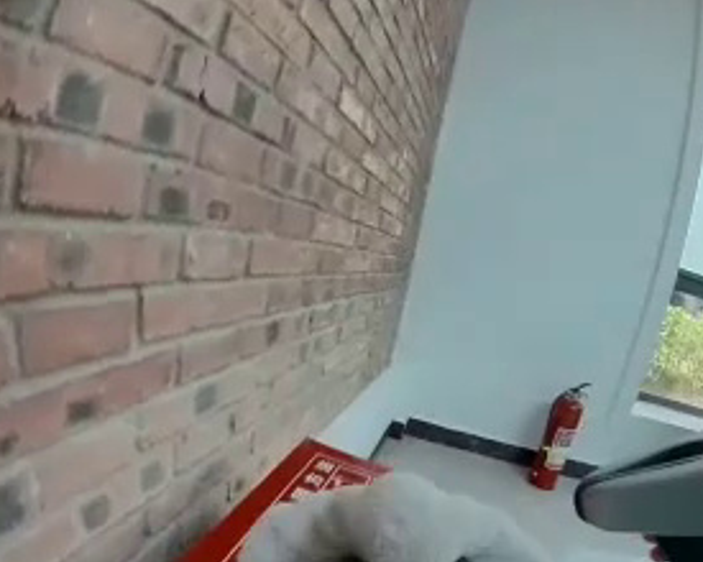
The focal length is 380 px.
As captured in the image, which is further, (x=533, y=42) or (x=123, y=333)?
(x=533, y=42)

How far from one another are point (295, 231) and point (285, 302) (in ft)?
0.387

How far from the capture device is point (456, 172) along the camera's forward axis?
1664mm

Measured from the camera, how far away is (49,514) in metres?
0.255

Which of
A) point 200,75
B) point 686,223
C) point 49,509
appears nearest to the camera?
point 49,509

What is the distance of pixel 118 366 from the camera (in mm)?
337

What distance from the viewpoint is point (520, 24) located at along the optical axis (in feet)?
5.143

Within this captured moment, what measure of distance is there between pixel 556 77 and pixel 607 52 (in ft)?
0.945

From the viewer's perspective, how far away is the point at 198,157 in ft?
1.304

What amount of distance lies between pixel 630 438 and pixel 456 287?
1122 mm

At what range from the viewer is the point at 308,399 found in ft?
2.680

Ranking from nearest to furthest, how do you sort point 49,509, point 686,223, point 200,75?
point 49,509, point 200,75, point 686,223

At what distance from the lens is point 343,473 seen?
0.468 m

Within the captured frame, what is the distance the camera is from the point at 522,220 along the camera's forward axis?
1.590 m

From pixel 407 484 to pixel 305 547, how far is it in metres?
0.033

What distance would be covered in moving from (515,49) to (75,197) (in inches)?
73.67

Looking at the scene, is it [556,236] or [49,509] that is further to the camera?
[556,236]

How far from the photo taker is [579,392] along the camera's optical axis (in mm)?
1480

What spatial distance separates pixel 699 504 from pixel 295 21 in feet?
2.058

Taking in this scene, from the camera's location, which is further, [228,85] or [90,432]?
[228,85]

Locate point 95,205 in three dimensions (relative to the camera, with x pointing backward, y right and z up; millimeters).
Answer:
(-294, -205, 67)

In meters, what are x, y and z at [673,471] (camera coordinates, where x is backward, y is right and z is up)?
(-0.126, 0.147, -0.081)

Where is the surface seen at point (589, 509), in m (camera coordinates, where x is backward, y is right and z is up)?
(-0.146, 0.117, -0.109)
